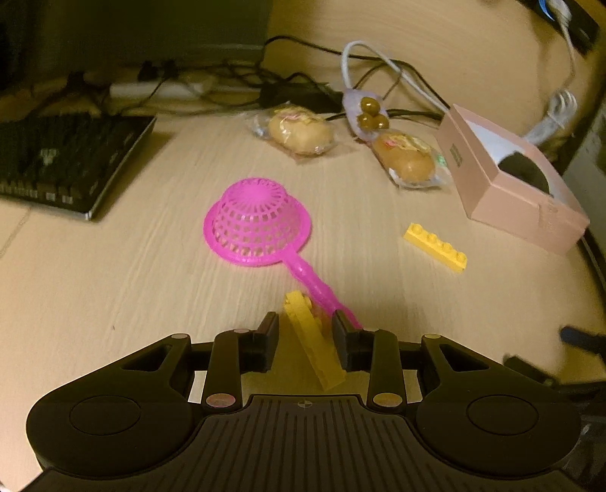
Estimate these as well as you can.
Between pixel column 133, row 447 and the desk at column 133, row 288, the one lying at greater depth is the desk at column 133, row 288.
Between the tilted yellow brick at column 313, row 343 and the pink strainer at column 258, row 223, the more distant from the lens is the pink strainer.
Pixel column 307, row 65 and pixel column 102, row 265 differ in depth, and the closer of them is pixel column 102, row 265.
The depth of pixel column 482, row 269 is 23.2 cm.
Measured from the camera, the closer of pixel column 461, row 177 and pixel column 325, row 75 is pixel column 461, row 177.
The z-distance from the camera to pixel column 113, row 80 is 33.7 cm.
